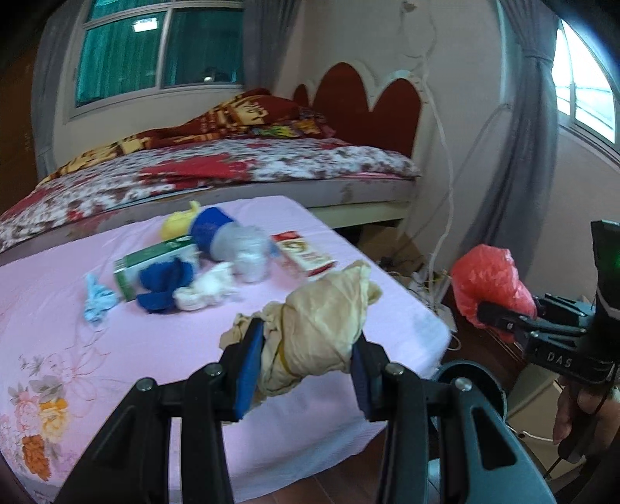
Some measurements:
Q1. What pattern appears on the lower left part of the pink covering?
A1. It has a floral pattern.

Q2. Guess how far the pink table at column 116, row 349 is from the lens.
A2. 20.9 cm

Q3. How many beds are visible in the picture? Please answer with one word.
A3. One

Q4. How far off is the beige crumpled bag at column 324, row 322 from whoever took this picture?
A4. 10.8 cm

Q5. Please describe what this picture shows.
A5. The picture shows a bedroom in which a black gripper holds a crumpled beige item above a pink-covered surface with assorted objects on it, while another gripper on the right holds a crumpled red plastic bag.

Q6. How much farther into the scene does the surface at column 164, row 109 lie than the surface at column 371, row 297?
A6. 121.1 cm

